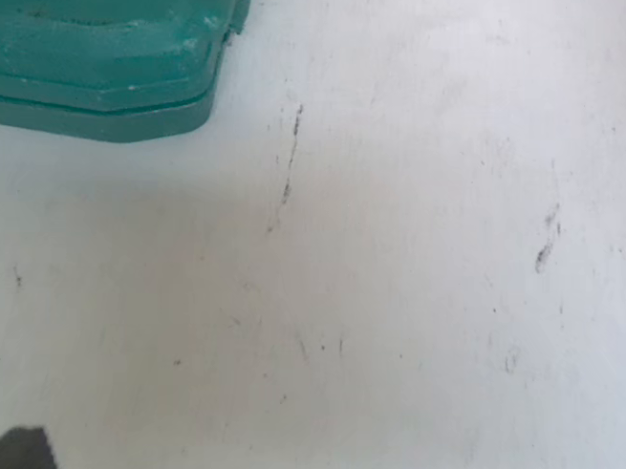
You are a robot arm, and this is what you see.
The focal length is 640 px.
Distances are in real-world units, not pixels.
**Any idea how far point column 118, row 157 is from point column 421, row 304?**
11.1 centimetres

**How far does the camera sit from point column 421, row 304?**
21.4 centimetres

**Find the distance between point column 607, row 267 and the camera.**
22.4 centimetres

**I wonder if point column 456, row 24 is further away from the camera than point column 262, row 405. Write 1 for yes and 0 for no.**
1

**What's the distance to point column 243, row 187 from the camera position?**
22.1 centimetres

